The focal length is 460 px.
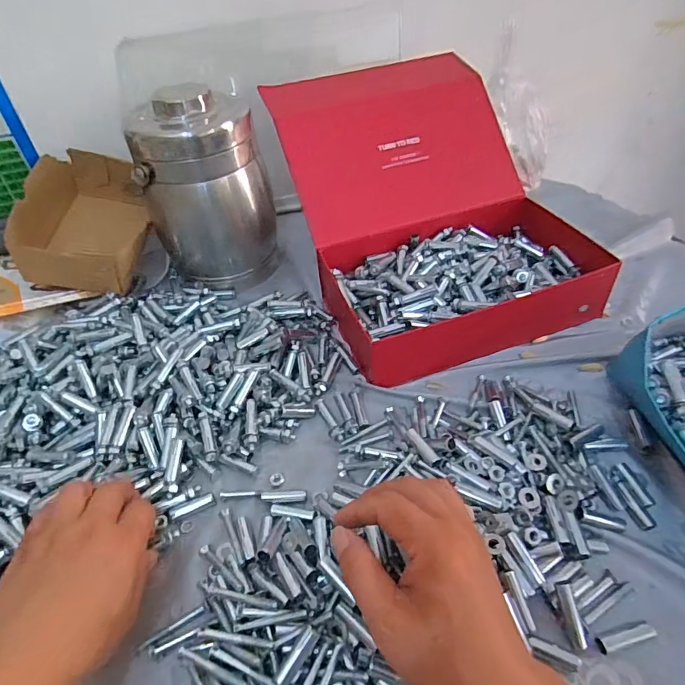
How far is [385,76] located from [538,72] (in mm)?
1009

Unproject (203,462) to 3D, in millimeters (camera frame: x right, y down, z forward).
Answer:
(-133, 115, 437)

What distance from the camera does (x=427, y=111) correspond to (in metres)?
0.610

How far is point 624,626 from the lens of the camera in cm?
32.5

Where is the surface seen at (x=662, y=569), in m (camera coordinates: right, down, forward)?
(0.241, 0.171, 0.344)

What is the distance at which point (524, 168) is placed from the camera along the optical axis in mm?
711

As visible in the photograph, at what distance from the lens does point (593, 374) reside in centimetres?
49.1

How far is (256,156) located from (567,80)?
1.171 m

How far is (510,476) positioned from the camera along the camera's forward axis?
0.386 metres

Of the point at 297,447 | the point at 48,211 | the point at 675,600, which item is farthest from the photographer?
the point at 48,211

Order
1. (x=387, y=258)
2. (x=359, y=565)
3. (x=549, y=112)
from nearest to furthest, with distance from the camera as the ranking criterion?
1. (x=359, y=565)
2. (x=387, y=258)
3. (x=549, y=112)

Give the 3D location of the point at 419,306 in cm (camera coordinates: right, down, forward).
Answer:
(8.2, -3.9, 49.2)

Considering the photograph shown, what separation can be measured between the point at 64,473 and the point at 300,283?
14.04 inches

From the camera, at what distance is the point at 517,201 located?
0.614 meters

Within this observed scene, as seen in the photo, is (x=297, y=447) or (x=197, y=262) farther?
(x=197, y=262)

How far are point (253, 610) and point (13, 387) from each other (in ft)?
1.168

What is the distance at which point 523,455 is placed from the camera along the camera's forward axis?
0.406 m

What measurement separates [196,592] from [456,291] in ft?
1.260

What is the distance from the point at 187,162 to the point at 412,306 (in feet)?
1.022

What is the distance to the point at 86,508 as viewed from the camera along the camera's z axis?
0.334 metres

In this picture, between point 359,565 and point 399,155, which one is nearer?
point 359,565

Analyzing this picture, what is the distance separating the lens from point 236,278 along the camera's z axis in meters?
0.632

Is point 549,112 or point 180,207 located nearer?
point 180,207
